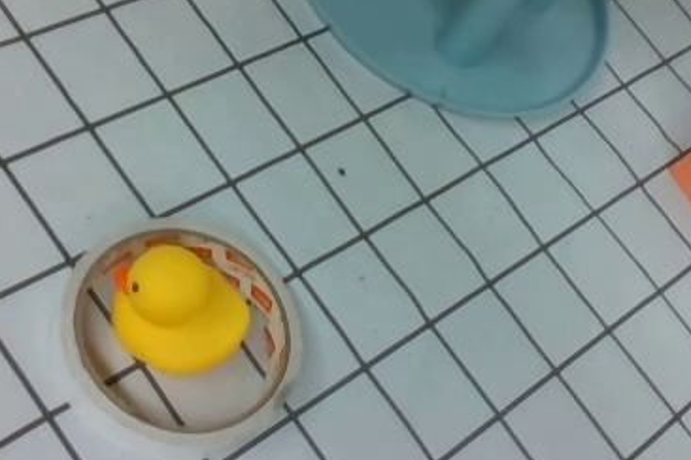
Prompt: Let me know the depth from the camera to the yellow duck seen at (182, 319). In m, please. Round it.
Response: Roughly 0.41m from the viewpoint.

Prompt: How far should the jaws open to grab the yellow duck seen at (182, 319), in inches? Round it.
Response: That'd be about 2in.

